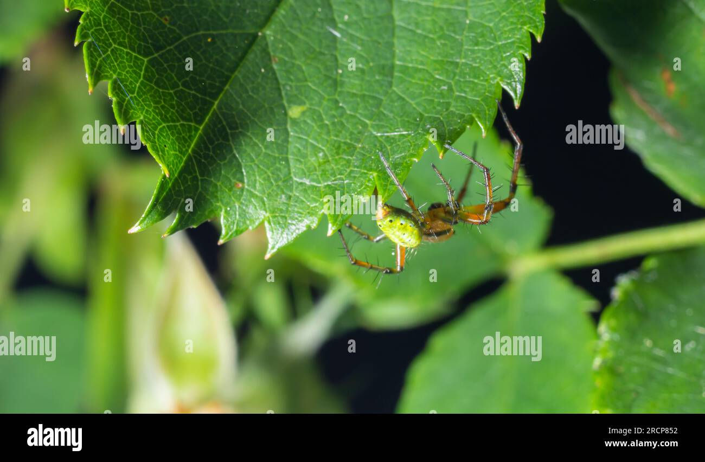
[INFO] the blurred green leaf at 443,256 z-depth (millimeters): 71
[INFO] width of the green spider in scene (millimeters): 7
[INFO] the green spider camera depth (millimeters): 65
